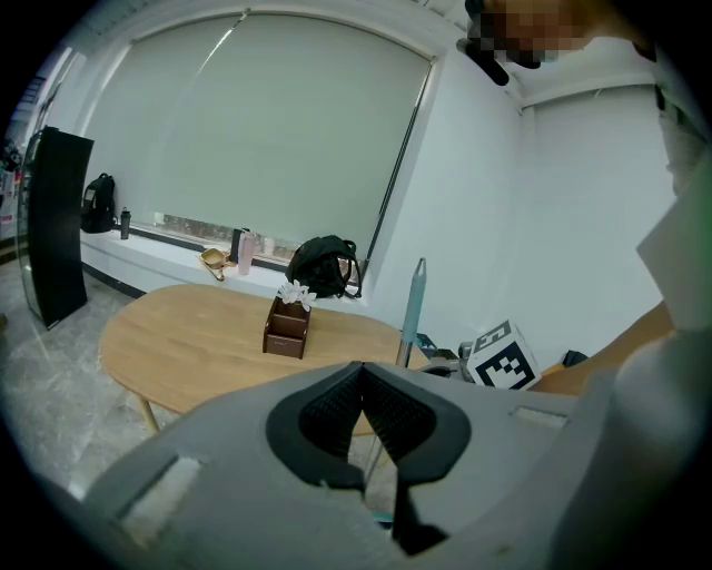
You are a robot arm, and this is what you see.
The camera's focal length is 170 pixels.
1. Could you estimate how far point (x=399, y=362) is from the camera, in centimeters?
~22.4 cm
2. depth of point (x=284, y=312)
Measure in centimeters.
~43.8 cm
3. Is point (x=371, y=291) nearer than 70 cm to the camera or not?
Nope
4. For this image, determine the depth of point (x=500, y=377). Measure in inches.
~4.9 in
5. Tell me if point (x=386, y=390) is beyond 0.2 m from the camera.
Nope
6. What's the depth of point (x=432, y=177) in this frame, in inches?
~34.6 in
